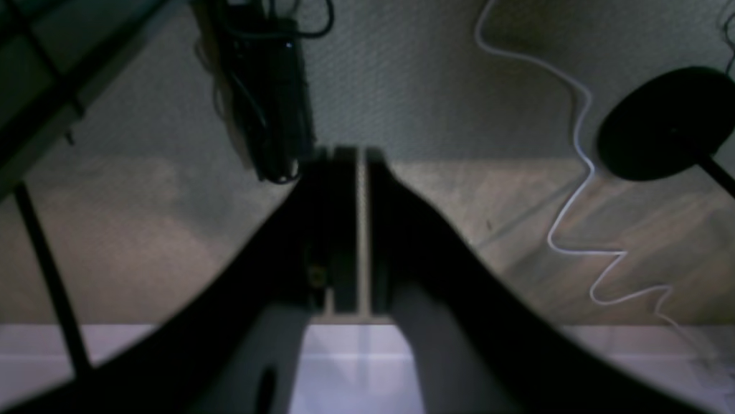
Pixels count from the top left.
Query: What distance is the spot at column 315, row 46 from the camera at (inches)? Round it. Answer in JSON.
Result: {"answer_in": 18}
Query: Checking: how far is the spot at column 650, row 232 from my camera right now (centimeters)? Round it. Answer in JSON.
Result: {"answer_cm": 67}
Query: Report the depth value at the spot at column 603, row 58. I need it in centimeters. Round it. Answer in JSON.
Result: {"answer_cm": 48}
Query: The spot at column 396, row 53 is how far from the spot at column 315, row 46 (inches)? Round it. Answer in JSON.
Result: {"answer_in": 4}
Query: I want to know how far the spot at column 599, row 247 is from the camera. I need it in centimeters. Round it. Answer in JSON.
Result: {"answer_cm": 69}
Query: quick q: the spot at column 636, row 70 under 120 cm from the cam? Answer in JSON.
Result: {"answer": true}
